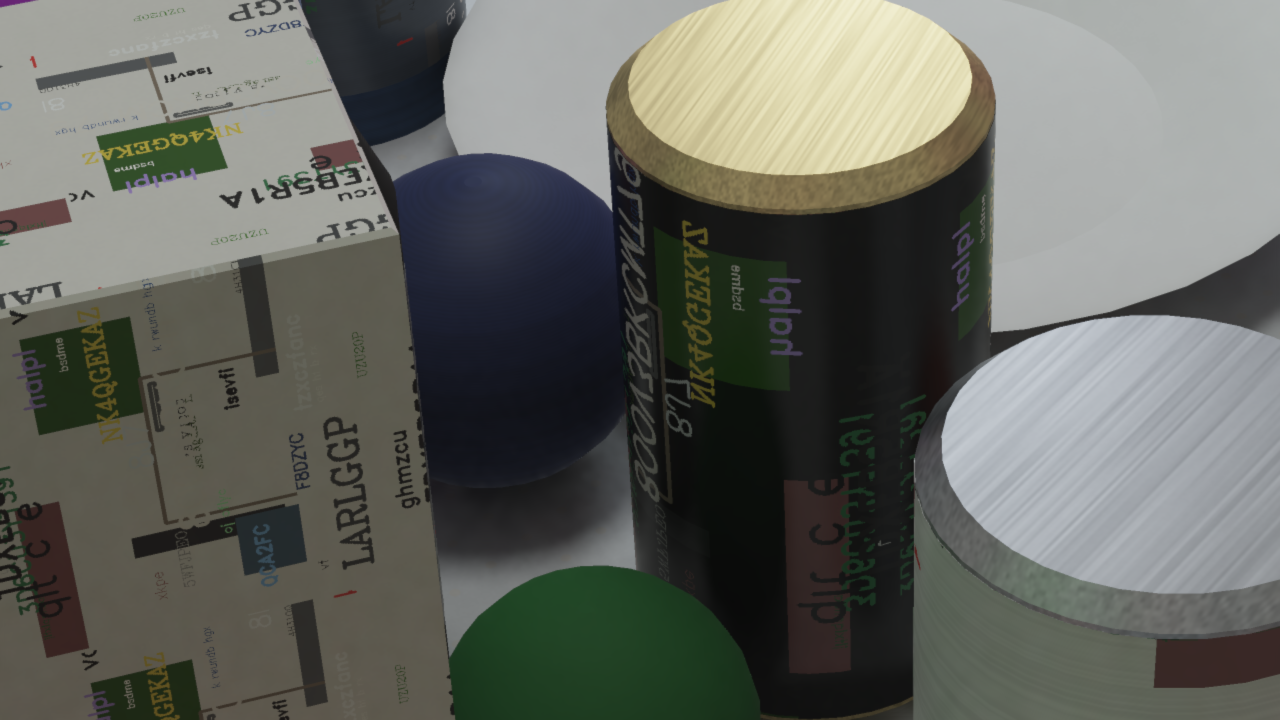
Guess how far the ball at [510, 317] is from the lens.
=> 60.8 centimeters
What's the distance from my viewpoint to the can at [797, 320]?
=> 53.1 centimeters
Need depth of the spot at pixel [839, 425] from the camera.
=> 54.5 centimeters
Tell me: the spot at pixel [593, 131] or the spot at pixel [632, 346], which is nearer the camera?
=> the spot at pixel [632, 346]
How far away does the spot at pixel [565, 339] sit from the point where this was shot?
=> 61.2 centimeters
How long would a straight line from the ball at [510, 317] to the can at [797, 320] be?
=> 9.2 centimeters
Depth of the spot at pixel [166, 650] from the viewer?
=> 43.8 centimeters
